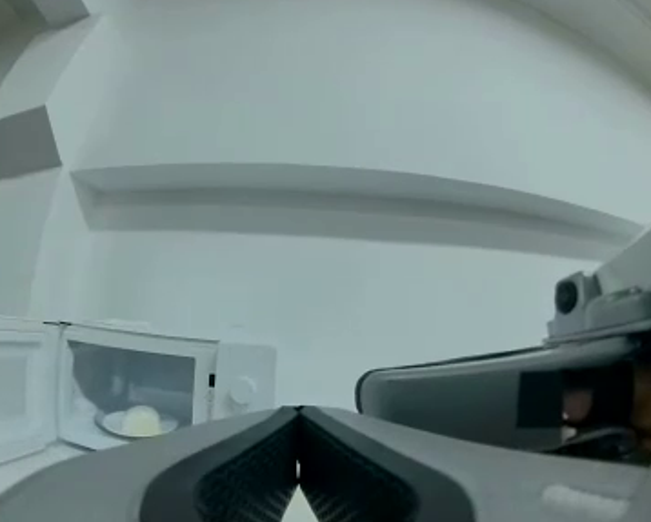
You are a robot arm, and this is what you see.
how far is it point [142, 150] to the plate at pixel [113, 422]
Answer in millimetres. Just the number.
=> 741
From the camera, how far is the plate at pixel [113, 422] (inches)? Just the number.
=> 15.6
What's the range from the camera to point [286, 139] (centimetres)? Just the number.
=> 74.7
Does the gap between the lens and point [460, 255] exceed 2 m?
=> No.
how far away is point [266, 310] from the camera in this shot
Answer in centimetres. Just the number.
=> 77.9
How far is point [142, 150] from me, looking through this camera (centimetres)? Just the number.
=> 69.9
